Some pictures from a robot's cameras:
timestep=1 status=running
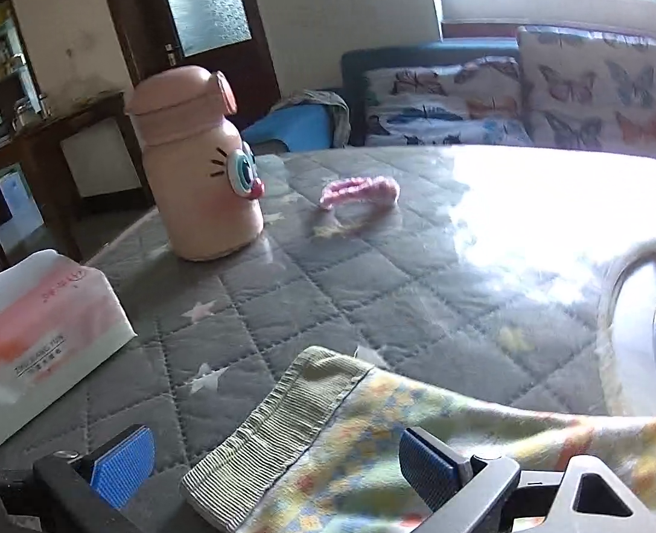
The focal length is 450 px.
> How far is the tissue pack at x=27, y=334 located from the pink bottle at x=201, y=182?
about 0.166 meters
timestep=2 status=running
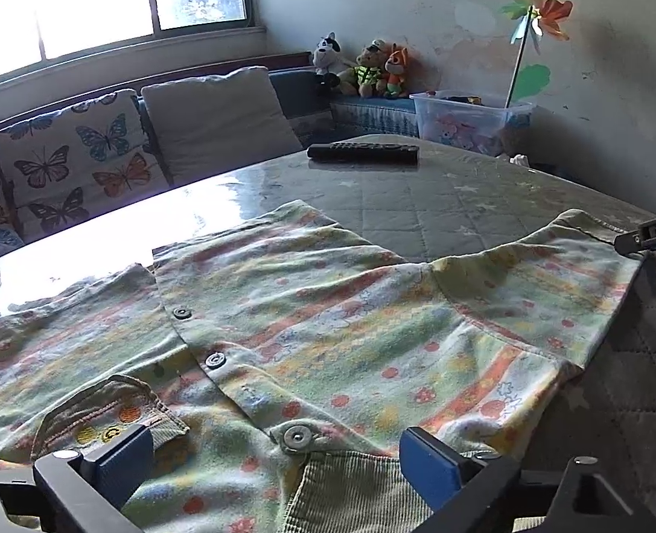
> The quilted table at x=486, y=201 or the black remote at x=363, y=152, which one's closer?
the quilted table
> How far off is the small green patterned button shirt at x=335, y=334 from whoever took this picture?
about 0.275 meters
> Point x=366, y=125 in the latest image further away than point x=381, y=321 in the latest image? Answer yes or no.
yes
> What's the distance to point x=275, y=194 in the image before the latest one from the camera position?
about 0.453 meters
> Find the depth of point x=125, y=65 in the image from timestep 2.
about 2.199 meters
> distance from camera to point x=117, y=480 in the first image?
about 0.098 meters
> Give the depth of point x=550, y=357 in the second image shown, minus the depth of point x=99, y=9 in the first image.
-1.753 meters
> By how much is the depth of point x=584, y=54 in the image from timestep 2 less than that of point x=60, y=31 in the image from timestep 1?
0.803 meters
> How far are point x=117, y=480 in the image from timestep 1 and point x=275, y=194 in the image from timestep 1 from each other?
about 0.378 meters
